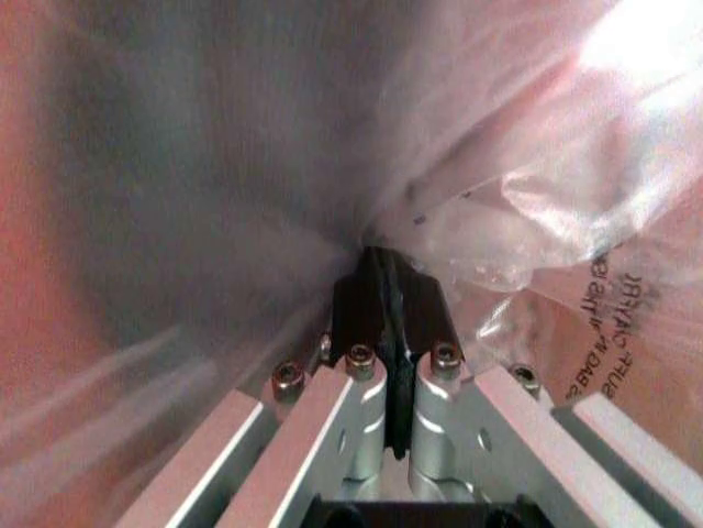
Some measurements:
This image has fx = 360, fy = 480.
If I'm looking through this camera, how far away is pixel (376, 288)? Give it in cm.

11.7 cm

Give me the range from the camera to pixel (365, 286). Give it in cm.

12.0 cm

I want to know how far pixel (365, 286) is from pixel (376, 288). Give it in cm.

0.4 cm

